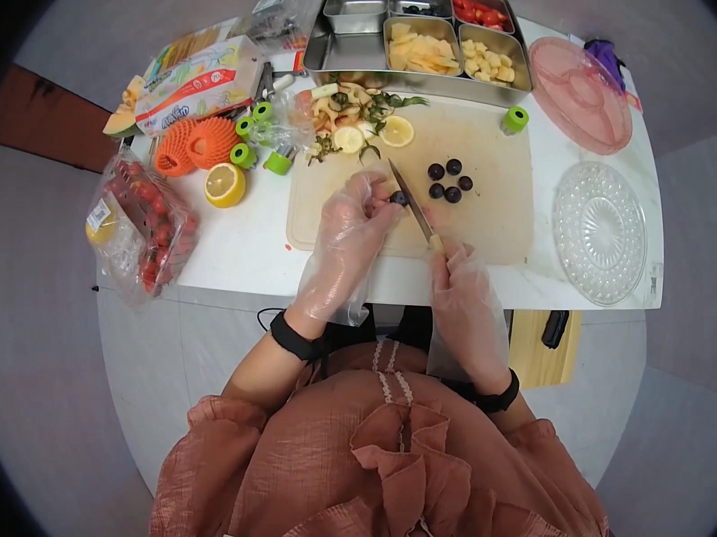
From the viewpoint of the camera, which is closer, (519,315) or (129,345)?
(519,315)

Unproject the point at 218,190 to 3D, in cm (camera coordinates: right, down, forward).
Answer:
(-18.7, -10.3, 32.3)

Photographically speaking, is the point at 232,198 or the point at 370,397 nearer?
the point at 370,397

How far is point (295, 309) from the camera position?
0.964ft

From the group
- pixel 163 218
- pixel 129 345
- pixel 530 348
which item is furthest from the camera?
pixel 129 345

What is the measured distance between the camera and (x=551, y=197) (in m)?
0.320

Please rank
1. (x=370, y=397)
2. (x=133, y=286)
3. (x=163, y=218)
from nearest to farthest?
1. (x=370, y=397)
2. (x=133, y=286)
3. (x=163, y=218)

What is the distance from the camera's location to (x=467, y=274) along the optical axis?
256 millimetres

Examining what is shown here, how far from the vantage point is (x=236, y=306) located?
1.109 meters

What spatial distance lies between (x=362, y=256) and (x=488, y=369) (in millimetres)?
186

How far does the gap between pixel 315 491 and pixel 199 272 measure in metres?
0.356

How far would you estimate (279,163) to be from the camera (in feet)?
1.124

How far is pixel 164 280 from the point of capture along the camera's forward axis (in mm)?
351

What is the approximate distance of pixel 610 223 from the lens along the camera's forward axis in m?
0.302

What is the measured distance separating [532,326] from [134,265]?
839 mm

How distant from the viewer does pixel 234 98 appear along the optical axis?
31.5 cm

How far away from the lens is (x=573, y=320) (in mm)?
581

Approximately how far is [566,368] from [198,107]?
1.025 m

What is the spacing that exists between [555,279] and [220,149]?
0.497m

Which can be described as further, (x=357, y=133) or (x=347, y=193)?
(x=357, y=133)

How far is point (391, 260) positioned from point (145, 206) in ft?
1.135

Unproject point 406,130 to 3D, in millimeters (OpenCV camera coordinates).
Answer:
(61, -184, 333)

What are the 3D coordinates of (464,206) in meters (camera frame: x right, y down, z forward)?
(0.136, -0.080, 0.333)
